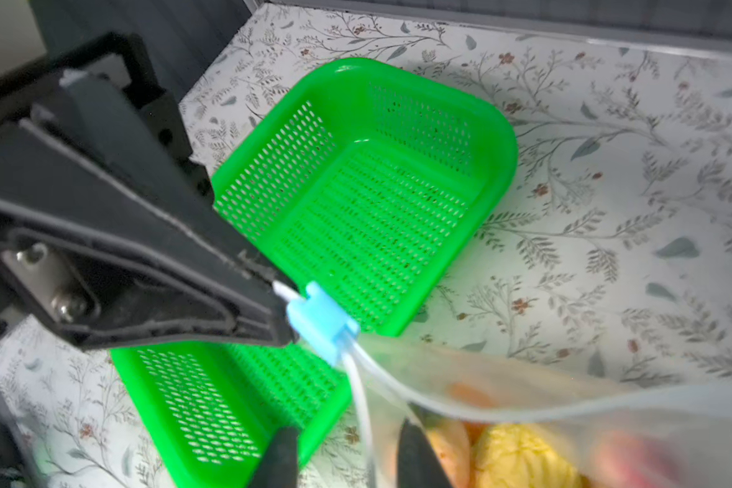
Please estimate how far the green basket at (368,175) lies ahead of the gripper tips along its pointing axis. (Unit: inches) 15.7 inches more.
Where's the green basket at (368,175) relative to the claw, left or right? Right, judging by the image.
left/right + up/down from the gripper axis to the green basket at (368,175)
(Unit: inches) It's 1.1 inches to the right and 4.0 inches down.
